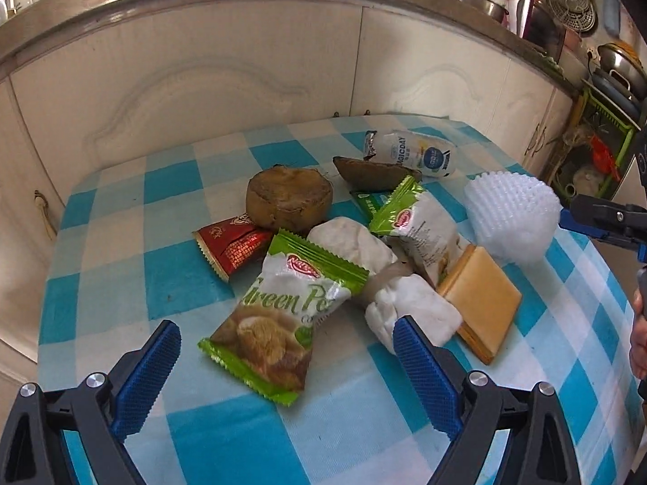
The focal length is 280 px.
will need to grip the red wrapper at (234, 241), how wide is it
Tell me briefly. roughly 3.7 centimeters
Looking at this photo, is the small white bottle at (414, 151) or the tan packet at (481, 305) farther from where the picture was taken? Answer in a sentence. It's the small white bottle.
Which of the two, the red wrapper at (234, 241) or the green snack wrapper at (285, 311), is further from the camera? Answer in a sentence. The red wrapper lies farther out.
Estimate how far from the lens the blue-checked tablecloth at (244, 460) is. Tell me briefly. 10.0 centimeters or so.
